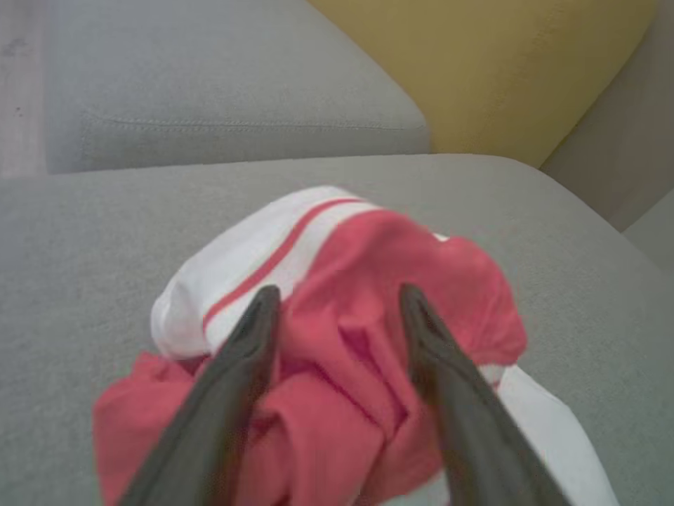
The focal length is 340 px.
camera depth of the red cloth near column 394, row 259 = 10.4 cm
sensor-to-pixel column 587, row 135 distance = 70.3 cm
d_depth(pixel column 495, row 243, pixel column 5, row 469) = 20.4 cm
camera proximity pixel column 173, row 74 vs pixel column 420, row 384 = pixel column 420, row 384
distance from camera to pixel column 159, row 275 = 19.4 cm
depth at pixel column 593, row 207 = 72.0 cm
